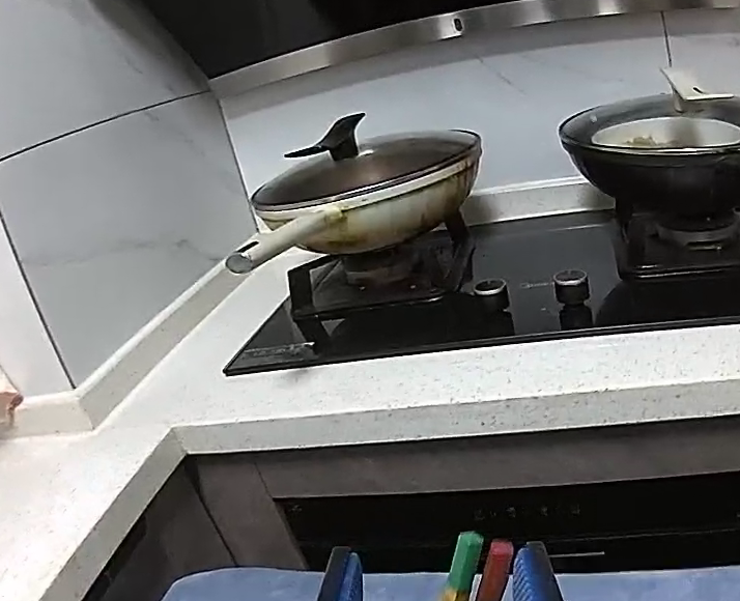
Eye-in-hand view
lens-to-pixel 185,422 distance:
704 mm.
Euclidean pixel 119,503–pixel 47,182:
416 mm.
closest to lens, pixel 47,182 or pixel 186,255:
Pixel 47,182.
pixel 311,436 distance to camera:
653 mm.
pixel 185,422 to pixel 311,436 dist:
160 mm.
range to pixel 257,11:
952 mm.
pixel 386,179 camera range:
774 mm.
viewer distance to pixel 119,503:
600 mm.
